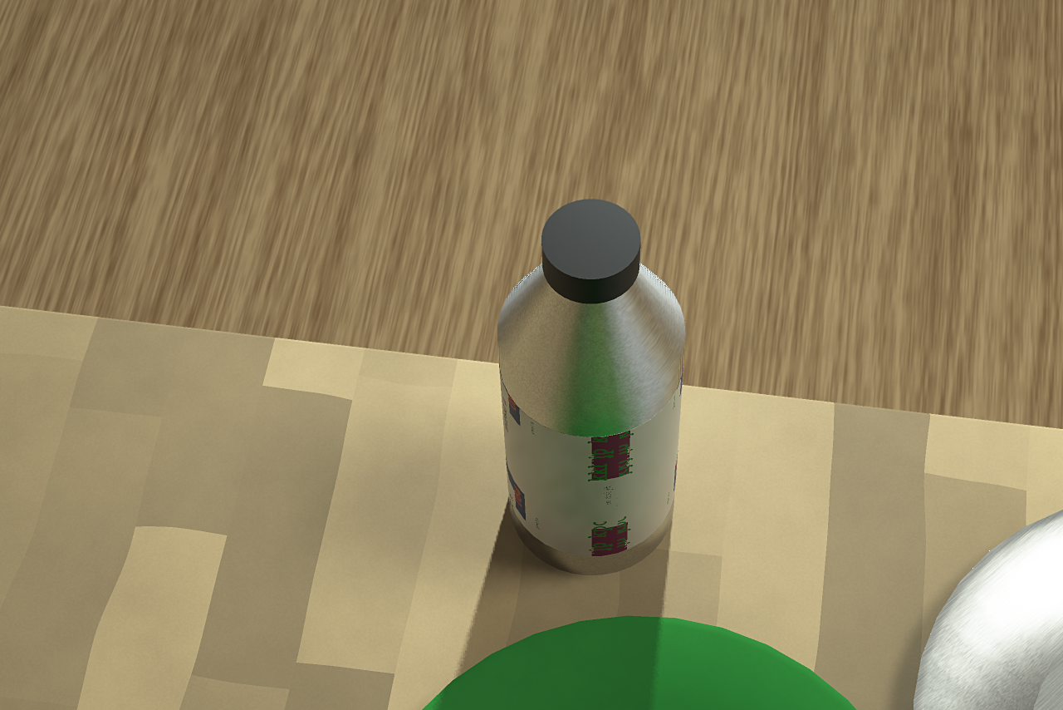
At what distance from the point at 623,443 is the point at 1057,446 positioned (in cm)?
19.4

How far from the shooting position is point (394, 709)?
715 millimetres

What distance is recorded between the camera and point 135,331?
80.4 cm

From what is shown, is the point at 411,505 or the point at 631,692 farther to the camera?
the point at 411,505

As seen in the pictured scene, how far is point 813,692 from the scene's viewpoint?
692 millimetres

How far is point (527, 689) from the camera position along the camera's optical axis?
700 mm

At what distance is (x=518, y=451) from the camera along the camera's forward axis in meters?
0.692

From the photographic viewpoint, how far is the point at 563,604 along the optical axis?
0.735m

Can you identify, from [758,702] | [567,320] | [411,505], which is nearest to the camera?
[567,320]

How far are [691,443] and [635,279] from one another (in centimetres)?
15.6

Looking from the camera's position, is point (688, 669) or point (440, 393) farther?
point (440, 393)

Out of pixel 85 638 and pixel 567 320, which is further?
pixel 85 638

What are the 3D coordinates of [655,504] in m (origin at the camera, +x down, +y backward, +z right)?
(0.052, -0.715, 0.043)

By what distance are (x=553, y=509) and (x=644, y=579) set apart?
0.055 m

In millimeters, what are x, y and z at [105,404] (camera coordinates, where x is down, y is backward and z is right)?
(19, -786, -163)

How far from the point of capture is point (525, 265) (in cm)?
185.9

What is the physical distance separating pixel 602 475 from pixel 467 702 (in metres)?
0.091

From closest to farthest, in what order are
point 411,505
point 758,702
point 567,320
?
point 567,320
point 758,702
point 411,505

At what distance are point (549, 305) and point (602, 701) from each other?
152mm

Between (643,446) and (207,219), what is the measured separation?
127.8cm

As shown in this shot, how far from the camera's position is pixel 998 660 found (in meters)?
0.708

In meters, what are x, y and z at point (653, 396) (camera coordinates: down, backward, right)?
(0.013, -0.652, 0.039)

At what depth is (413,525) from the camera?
75.4 cm
